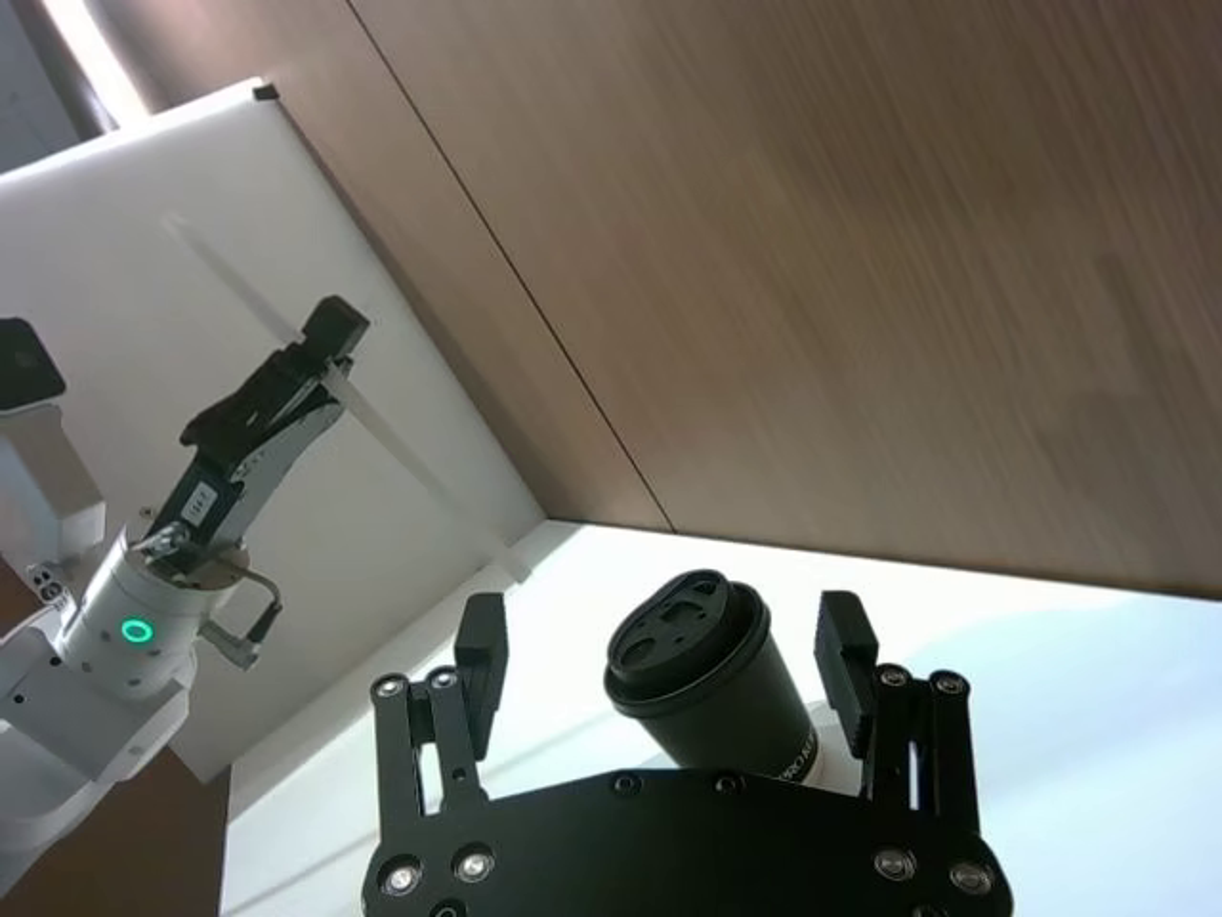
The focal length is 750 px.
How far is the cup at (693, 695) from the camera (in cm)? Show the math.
Actual size ≈ 7.8 cm
Endpoints: (633, 719), (784, 661)
Size in the image = √((784 − 633)² + (719 − 661)²) = 162 px
Distance from the camera = focal length × actual size ÷ size in the image = 750 × 7.8 ÷ 162 = 36.1 cm
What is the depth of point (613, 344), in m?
0.63
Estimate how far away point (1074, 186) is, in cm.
28.4
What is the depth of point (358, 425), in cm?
88.4
